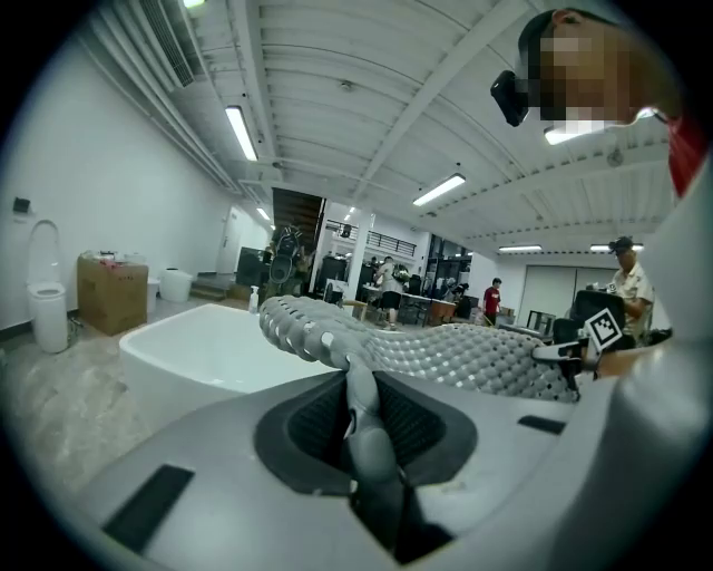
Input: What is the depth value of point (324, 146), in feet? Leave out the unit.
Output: 7.3
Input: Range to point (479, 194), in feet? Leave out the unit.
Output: 7.9
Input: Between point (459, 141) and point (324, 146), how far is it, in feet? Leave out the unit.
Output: 6.5
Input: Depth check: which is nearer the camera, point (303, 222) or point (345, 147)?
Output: point (345, 147)
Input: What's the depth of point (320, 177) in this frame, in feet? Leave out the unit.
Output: 10.4
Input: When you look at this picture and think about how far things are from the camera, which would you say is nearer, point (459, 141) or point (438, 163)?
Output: point (459, 141)
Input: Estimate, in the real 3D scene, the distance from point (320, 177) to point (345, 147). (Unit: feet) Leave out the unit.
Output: 3.8
